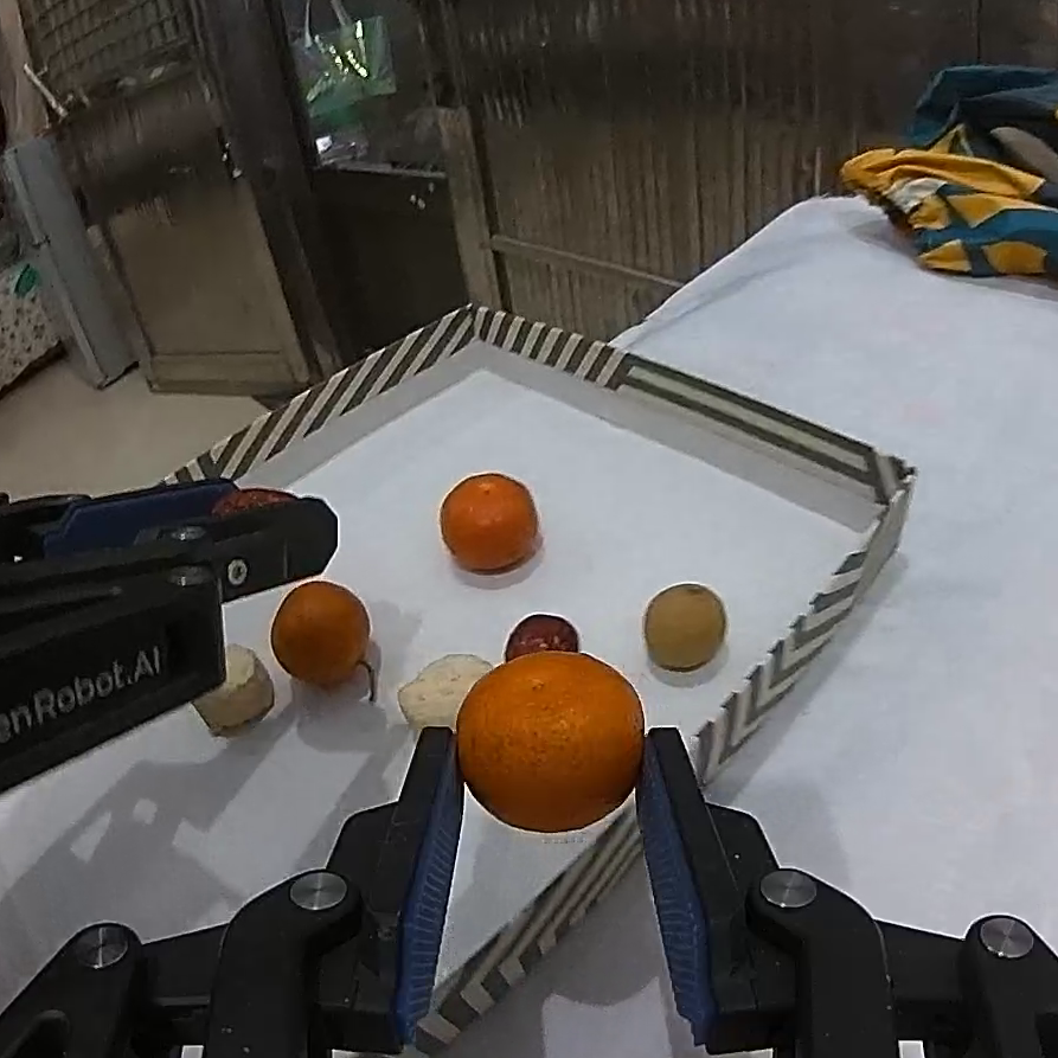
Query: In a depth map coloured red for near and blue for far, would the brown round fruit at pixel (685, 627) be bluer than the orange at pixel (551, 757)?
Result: Yes
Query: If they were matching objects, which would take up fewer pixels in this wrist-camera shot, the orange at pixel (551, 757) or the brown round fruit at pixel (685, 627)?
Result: The brown round fruit
